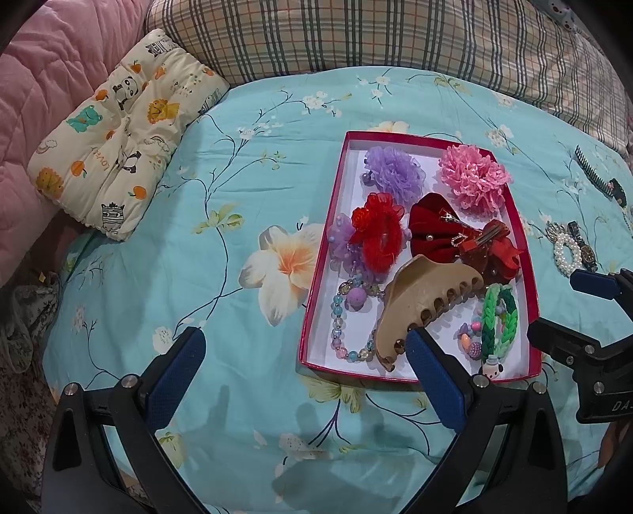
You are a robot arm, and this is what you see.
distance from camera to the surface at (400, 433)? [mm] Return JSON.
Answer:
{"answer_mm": 136}
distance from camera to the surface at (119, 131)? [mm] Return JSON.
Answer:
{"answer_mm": 297}
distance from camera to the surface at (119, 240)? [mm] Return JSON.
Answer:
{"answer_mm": 315}
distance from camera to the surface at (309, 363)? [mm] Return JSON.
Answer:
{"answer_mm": 163}
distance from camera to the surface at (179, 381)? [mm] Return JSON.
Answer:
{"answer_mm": 78}
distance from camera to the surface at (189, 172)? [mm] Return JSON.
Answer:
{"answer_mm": 353}
